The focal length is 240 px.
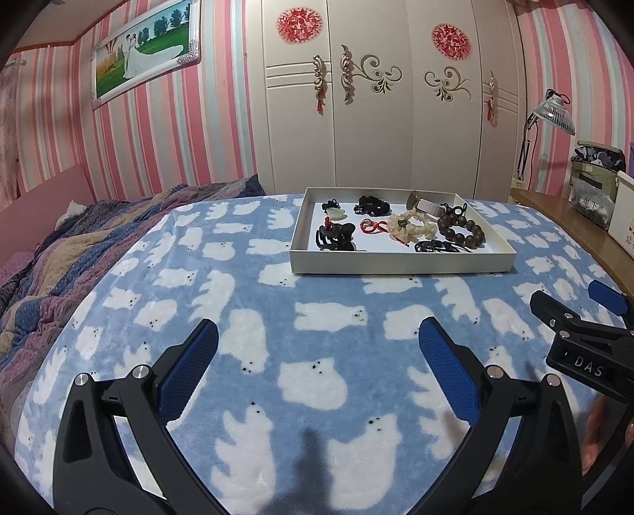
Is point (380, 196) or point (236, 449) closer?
point (236, 449)

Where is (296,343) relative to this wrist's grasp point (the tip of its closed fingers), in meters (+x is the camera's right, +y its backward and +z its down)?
(-0.019, -0.089, 0.051)

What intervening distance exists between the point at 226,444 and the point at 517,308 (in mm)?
343

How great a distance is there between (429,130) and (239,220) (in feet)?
3.492

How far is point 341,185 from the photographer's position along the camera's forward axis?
120.7 cm

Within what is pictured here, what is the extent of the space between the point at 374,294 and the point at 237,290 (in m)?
0.162

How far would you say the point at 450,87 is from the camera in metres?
0.876

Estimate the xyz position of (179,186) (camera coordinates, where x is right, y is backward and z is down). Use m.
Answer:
(-0.947, -1.456, -0.455)

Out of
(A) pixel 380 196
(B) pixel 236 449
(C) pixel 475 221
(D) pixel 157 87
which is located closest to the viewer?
(B) pixel 236 449

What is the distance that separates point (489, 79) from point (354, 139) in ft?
2.858

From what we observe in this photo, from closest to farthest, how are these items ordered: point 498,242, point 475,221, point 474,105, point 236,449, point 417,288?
point 236,449
point 417,288
point 498,242
point 475,221
point 474,105

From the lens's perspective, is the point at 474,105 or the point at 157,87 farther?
the point at 157,87

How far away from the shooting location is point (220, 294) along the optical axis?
276mm

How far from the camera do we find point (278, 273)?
0.310 metres

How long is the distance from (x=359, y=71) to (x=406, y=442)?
4.065 ft

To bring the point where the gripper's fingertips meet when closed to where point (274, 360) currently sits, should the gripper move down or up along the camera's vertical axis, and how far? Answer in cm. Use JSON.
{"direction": "down", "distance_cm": 6.2}

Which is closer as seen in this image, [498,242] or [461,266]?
[461,266]

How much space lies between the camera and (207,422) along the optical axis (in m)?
0.146

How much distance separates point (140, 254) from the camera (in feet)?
1.174

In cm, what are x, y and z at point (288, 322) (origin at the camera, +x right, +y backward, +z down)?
(-2.8, -24.1, 7.1)

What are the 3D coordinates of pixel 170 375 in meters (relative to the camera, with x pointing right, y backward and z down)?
(-0.049, -0.064, 0.042)

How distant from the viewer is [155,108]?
143.0 cm

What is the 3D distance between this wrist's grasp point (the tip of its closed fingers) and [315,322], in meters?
0.116

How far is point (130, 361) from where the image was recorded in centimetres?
18.1

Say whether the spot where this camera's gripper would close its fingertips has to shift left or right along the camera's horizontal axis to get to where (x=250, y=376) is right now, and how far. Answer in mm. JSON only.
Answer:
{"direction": "left", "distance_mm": 57}

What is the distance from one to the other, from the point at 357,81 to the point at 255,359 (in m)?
1.161

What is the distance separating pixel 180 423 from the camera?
140 mm
